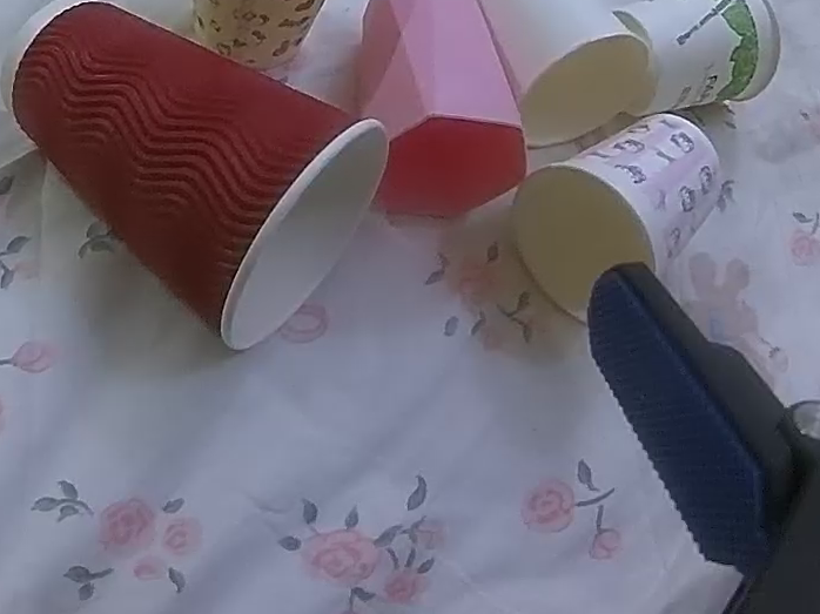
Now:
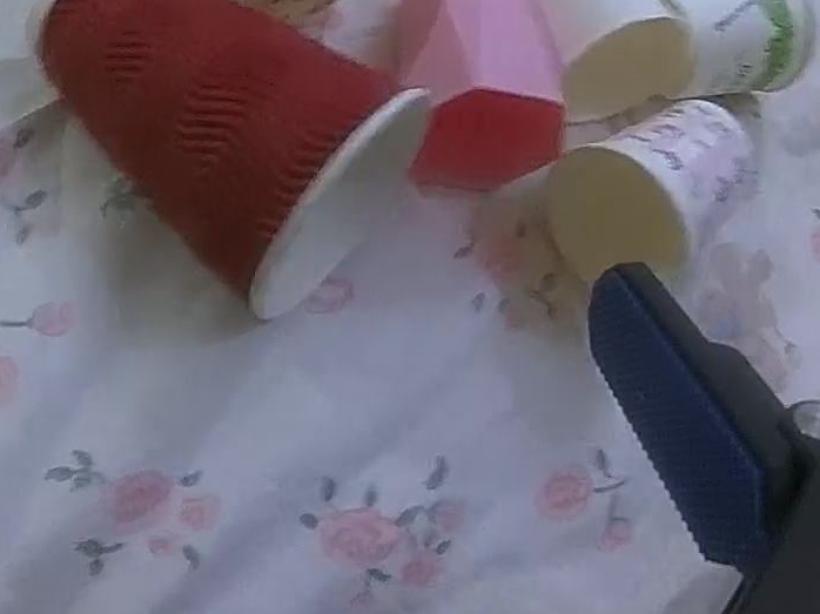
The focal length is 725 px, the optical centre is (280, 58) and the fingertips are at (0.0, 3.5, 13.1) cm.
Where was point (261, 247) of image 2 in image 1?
[227, 279]
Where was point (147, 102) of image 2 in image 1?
[116, 146]
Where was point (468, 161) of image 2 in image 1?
[430, 189]
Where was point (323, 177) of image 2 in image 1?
[283, 209]
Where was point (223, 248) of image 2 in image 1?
[193, 282]
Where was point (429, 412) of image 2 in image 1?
[409, 433]
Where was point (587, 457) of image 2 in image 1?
[570, 471]
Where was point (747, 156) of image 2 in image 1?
[716, 166]
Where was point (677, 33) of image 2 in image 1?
[636, 50]
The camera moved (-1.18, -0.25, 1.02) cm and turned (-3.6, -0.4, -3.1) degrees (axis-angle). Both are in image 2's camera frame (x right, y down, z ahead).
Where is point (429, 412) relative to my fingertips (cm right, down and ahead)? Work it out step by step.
In image 1: (409, 433)
Lens distortion: too large to triangulate
Depth ~ 22.6 cm
Right of the camera ~ 5.2 cm
Down from the camera ~ 12.3 cm
From the fingertips = (right, down, depth) - fingertips = (5.2, 12.3, 22.6) - (0.0, 3.5, 13.1) = (5.2, 8.8, 9.5) cm
Is that point where the fingertips would close? no
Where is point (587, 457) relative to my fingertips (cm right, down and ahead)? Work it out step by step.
In image 1: (570, 471)
Lens distortion: too large to triangulate
Depth ~ 22.0 cm
Right of the camera ~ 11.3 cm
Down from the camera ~ 14.7 cm
From the fingertips = (right, down, depth) - fingertips = (11.3, 14.7, 22.0) - (0.0, 3.5, 13.1) = (11.3, 11.2, 8.9) cm
Is that point where the fingertips would close? no
